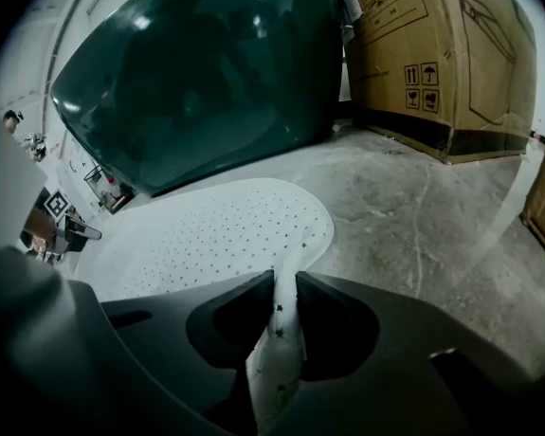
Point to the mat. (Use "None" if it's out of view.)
<217, 227>

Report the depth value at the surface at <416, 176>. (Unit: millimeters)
157

